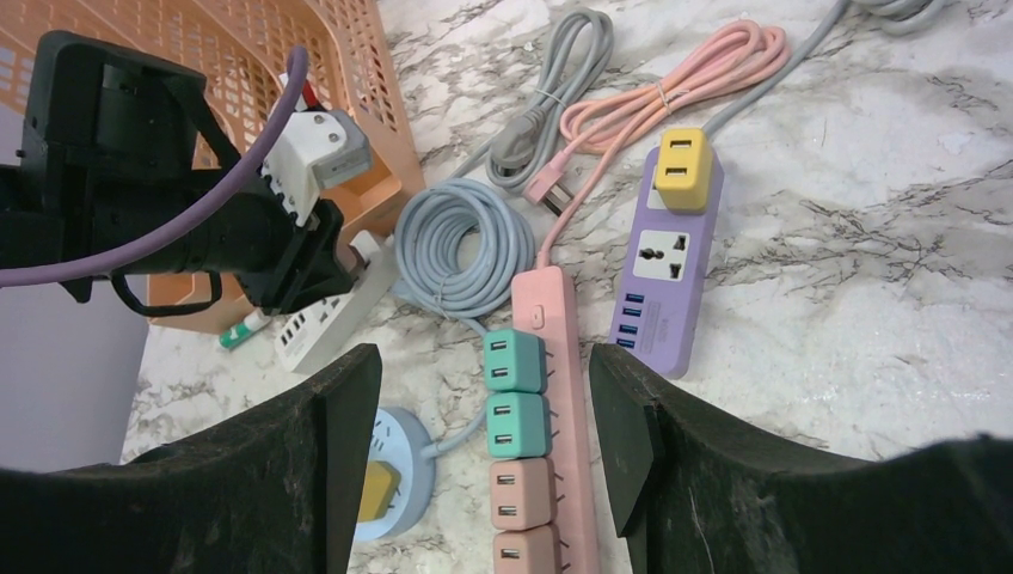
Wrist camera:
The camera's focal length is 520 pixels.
<question>Seen from behind a backlit sign showing this photo, does the white power strip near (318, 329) appear to the right or left of the yellow plug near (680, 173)?
A) right
B) left</question>
<answer>A</answer>
<question>If the yellow plug and the white power strip got mixed up and traded places, where would the yellow plug sit relative to the white power strip afterward, left or right?
A) left
B) right</question>
<answer>A</answer>
<question>Would a depth camera at this viewpoint give the yellow plug a lesser depth reading than the white power strip?
A) no
B) yes</question>
<answer>B</answer>
